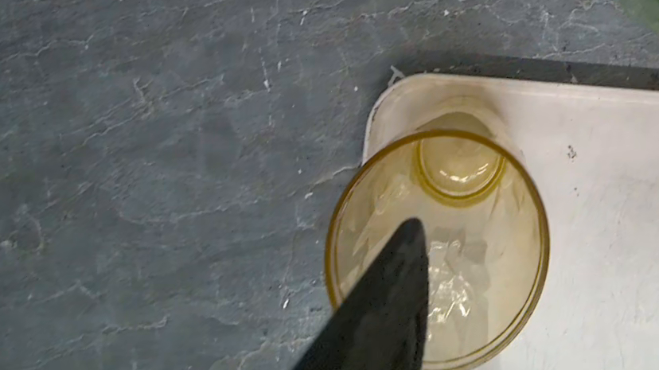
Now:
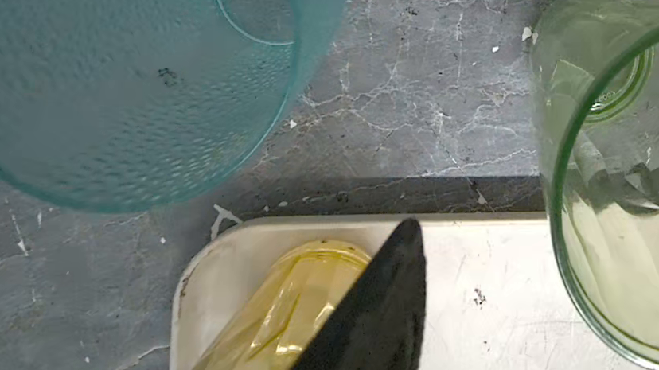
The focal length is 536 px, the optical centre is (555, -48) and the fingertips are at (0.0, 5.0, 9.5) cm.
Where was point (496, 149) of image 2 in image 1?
[585, 42]
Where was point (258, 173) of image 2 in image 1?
[421, 45]
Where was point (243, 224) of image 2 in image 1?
[410, 79]
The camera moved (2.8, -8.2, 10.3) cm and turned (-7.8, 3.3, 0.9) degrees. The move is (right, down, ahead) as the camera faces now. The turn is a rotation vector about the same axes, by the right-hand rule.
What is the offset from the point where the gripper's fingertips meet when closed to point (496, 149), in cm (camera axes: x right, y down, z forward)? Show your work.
In image 1: (585, 42)
Lens distortion: small
Without the rotation = (585, 42) rotated by (7.8, -3.3, -0.9) degrees = (555, -32)
Parallax in y = -32 - 149 = -181 px
Pixels from centre = -32 - (-48) = 16 px
Depth = (focal length * move down - pixels from centre * move ahead) / parallax = (536 * (-8.2) - 16 * 10.3) / (-181) = (-4395.2 - 164.8) / (-181) = -4560 / (-181) = 25.2 cm
Right of the camera: about -2.8 cm
Down from the camera: about 8.7 cm
From the fingertips = (right, down, depth) - fingertips = (-2.8, 8.7, 25.2) - (0.0, 5.0, 9.5) = (-2.8, 3.7, 15.7) cm
Is that point where the fingertips would close? no
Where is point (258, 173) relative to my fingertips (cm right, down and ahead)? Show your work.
In image 1: (421, 45)
Lens distortion: small
Without the rotation = (421, 45) rotated by (7.8, -3.3, -0.9) degrees = (391, -26)
Parallax in y = -26 - 173 = -199 px
Pixels from centre = -26 - (-48) = 22 px
Depth = (focal length * move down - pixels from centre * move ahead) / parallax = (536 * (-8.2) - 22 * 10.3) / (-199) = (-4395.2 - 226.6) / (-199) = -4621.8 / (-199) = 23.2 cm
Right of the camera: about -12.8 cm
Down from the camera: about 9.0 cm
From the fingertips = (right, down, depth) - fingertips = (-12.8, 9.0, 23.2) - (0.0, 5.0, 9.5) = (-12.8, 4.0, 13.7) cm
Is that point where the fingertips would close? no
